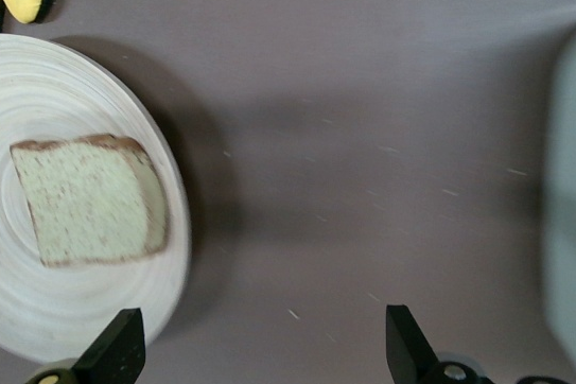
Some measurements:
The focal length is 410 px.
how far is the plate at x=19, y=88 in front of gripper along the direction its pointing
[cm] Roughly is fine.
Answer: 20 cm
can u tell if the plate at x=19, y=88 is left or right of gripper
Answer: left
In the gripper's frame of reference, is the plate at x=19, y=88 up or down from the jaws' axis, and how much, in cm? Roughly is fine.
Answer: 10 cm up
